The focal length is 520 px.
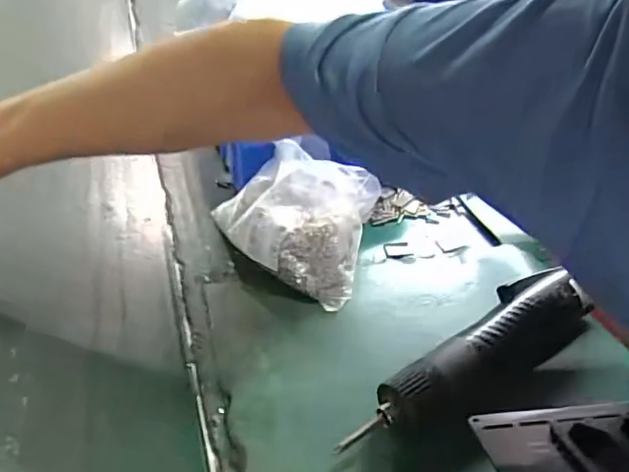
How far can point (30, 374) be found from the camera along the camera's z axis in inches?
12.99

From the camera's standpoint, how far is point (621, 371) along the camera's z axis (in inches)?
13.69

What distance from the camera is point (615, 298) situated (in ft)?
0.832

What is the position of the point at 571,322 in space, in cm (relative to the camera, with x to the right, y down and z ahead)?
(17.7, 6.0, 36.0)

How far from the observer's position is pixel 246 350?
0.349 m

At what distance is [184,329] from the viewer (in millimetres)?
369

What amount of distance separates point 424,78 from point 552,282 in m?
0.184

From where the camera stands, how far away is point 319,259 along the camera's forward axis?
1.272 feet

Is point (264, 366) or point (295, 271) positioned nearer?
point (264, 366)

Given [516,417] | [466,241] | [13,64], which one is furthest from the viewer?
[13,64]

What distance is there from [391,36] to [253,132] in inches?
4.17

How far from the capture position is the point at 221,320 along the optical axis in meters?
0.372

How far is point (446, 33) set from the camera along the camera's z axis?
252 mm

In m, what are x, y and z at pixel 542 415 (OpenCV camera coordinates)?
(0.115, 0.091, 0.263)

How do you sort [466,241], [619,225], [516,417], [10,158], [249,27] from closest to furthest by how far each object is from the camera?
[619,225] < [516,417] < [249,27] < [10,158] < [466,241]

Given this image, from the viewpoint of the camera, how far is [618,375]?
13.55 inches

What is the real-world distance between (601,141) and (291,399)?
0.221 m

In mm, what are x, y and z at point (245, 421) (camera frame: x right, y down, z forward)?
(-41, 109, 305)

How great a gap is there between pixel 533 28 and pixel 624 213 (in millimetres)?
93

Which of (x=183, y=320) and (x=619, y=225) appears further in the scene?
(x=183, y=320)

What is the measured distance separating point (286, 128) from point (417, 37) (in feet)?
0.315

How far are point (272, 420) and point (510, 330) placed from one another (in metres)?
0.161

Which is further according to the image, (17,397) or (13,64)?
(13,64)
